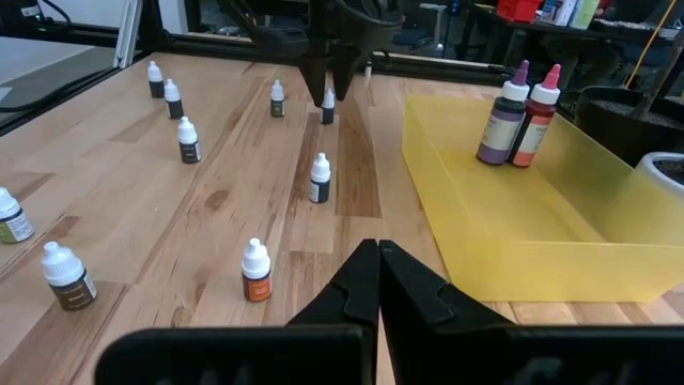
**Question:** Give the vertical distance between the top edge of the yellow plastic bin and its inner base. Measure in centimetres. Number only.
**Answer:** 6.6

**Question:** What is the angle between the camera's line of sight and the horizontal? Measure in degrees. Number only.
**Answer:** 35

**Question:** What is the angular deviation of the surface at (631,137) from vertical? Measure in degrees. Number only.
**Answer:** 2

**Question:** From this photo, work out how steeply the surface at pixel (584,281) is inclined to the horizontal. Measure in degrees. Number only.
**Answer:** 89

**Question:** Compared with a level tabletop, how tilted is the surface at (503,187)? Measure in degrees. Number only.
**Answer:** 1

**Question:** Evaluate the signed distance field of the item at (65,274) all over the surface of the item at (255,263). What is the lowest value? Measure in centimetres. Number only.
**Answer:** 9.4

